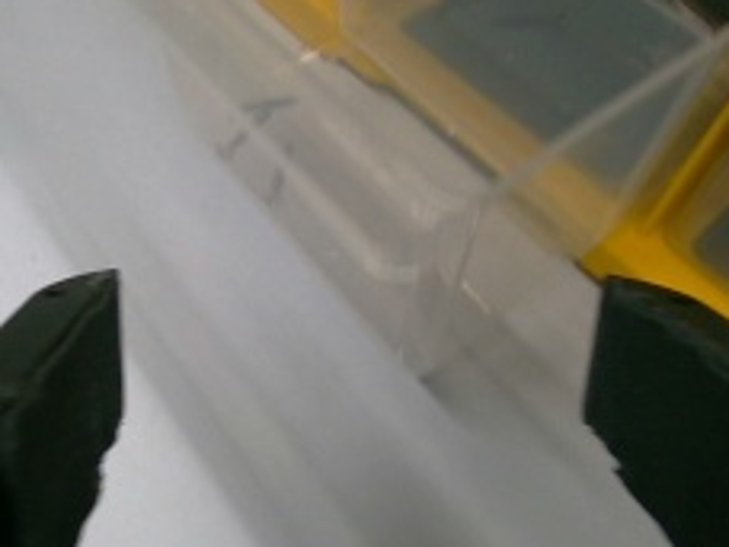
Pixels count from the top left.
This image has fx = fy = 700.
Measured from the camera, the farther of the point at (187, 327) and the point at (634, 299) is the point at (187, 327).
Between the point at (446, 507) and the point at (657, 23), the more distant from the lens is the point at (446, 507).
The distance between the lens and the point at (721, 113) is 16 centimeters.
